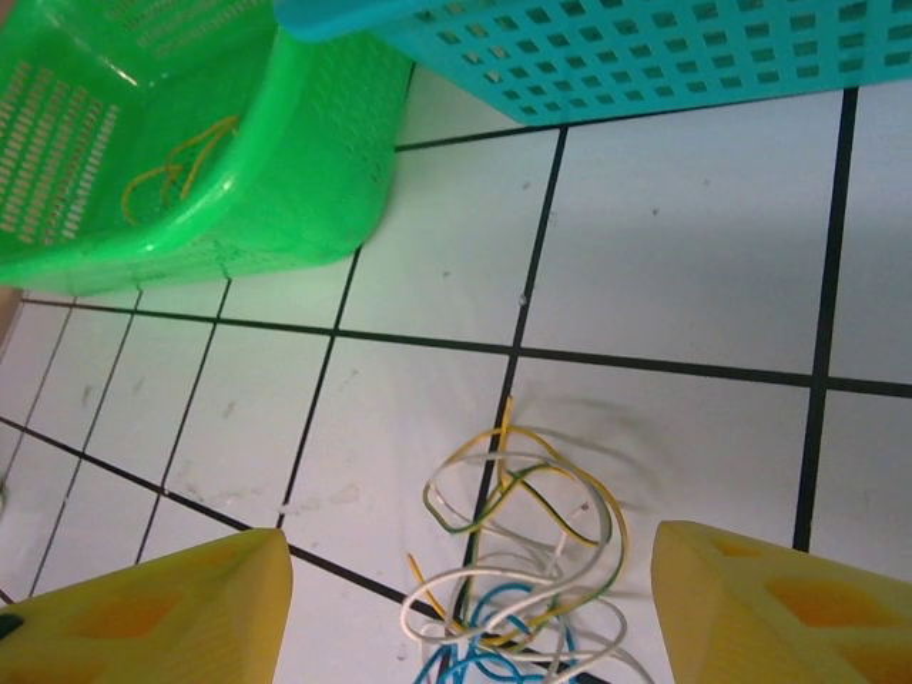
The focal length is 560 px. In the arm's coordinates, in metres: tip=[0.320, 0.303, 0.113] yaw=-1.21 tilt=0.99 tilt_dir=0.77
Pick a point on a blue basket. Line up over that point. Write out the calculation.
Blue basket: at (549, 60)
Going straight down, the gripper lands at: (639, 571)
Offset right in the picture ≈ 0.009 m (as if seen from straight overhead; perspective puts the point's pixel left of the landing spot)
Offset up in the picture ≈ 0.152 m
Picture right, in the arm's axes = (cos(yaw), sin(yaw)) = (cos(-1.21), sin(-1.21)) = (0.353, -0.936)
Picture up, in the arm's axes = (-sin(yaw), cos(yaw)) = (0.936, 0.353)
Move = offset right × picture right + offset up × picture up = 0.009 × (0.353, -0.936) + 0.152 × (0.936, 0.353) = (0.145, 0.045) m
New position = tip + move = (0.320, 0.303) + (0.145, 0.045) = (0.465, 0.348) m
Distance to move = √(0.145² + 0.045²) = 0.152 m
Already lined up (within 0.02 m)? 0.152 ≥ 0.02, so no
